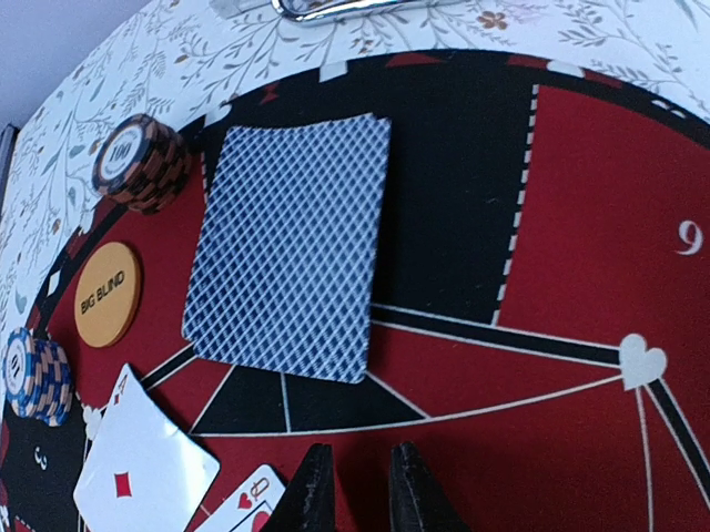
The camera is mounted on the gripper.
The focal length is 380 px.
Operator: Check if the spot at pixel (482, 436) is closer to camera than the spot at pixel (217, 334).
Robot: yes
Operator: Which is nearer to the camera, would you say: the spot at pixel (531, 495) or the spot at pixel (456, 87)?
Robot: the spot at pixel (531, 495)
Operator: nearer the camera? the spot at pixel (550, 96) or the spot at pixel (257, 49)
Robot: the spot at pixel (550, 96)
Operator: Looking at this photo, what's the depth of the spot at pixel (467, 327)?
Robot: about 10.1 cm
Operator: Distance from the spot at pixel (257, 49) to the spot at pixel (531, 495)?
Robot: about 21.9 cm
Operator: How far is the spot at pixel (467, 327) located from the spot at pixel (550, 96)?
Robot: about 8.7 cm
